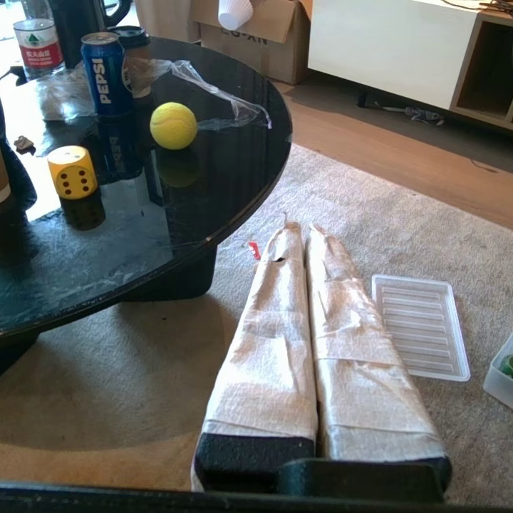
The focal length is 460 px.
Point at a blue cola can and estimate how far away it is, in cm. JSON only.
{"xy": [101, 48], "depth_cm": 68.2}
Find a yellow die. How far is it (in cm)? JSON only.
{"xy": [69, 157], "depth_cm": 56.0}
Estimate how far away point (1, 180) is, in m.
0.57
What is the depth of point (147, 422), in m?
0.85
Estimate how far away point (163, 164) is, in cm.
65.9
